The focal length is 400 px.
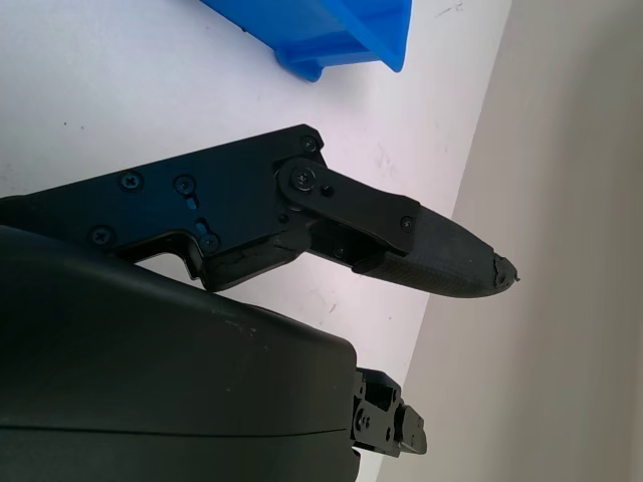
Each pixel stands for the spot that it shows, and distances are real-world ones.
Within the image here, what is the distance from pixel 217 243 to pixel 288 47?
203mm

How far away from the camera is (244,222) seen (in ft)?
0.250

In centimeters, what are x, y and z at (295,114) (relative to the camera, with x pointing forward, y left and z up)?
(27.1, 2.3, 8.7)

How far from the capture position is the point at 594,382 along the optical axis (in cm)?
44.0

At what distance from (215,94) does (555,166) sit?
49.8cm

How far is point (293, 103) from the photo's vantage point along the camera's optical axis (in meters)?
0.268

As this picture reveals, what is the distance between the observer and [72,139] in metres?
0.164

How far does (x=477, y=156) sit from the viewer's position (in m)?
0.589

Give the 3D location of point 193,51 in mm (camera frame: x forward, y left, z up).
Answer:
(203, 71, 98)

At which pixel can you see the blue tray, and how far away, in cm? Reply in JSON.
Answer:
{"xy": [341, 36], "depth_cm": 21.3}

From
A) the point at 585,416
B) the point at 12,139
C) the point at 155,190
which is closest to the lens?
the point at 155,190

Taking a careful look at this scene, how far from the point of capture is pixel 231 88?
0.225 meters

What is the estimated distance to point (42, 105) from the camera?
15.4 centimetres

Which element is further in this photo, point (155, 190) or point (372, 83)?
point (372, 83)

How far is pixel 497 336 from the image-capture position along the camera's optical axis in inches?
19.45

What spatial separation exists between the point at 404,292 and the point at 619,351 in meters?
0.250

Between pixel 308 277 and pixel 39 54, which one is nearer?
pixel 39 54

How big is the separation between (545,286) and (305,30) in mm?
434
